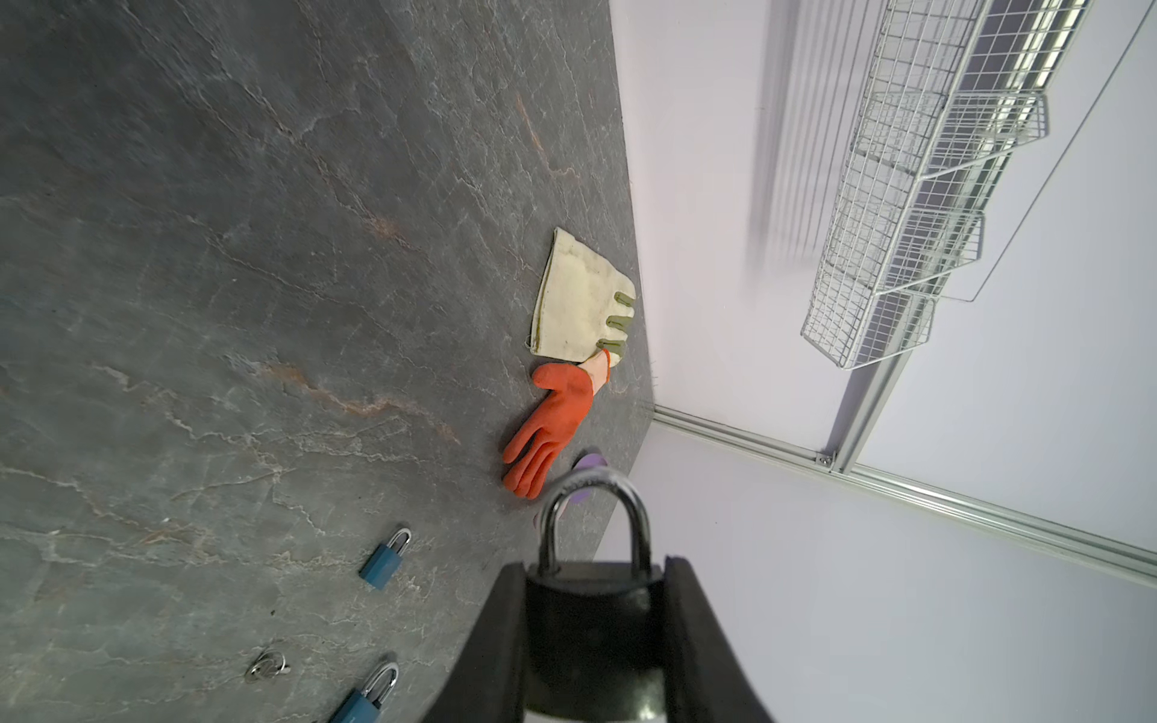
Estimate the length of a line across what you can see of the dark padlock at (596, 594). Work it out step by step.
Physical size ≈ 2.8 cm
Edge pixels: (526, 594), (662, 594)
Apparent size = 662 − 526 = 136 px
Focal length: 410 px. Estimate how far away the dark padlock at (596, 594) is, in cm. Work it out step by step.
Distance from the camera = focal length × physical size ÷ apparent size = 410 × 2.8 ÷ 136 = 8.4 cm
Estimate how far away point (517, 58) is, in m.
0.337
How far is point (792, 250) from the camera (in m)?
0.586
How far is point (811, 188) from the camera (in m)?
0.519
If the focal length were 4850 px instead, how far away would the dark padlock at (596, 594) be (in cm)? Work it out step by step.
Distance from the camera = focal length × physical size ÷ apparent size = 4850 × 2.8 ÷ 136 = 99.9 cm
